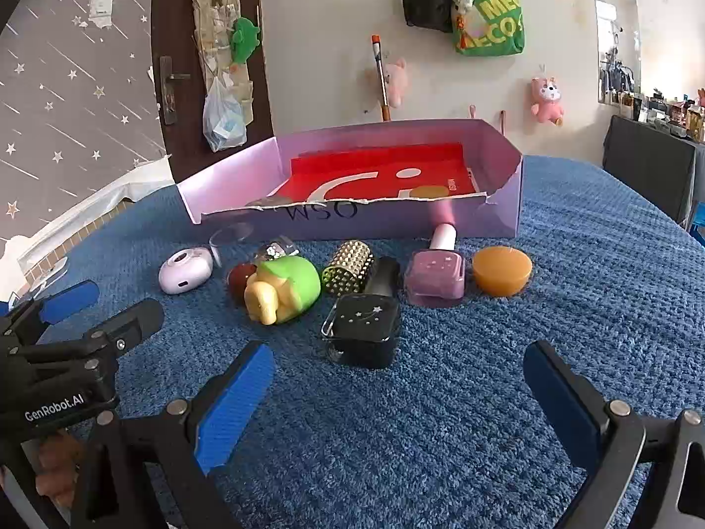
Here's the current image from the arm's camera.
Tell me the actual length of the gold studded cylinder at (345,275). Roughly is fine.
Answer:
~4 cm.
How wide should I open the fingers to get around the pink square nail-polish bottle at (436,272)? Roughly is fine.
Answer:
~3 cm.
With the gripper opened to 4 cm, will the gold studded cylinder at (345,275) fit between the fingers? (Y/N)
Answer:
Y.
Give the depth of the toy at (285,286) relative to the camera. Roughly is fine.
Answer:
~16 cm.
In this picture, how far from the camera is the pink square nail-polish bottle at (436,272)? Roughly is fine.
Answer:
~17 cm.
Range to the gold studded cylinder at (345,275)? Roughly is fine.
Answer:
~18 cm.
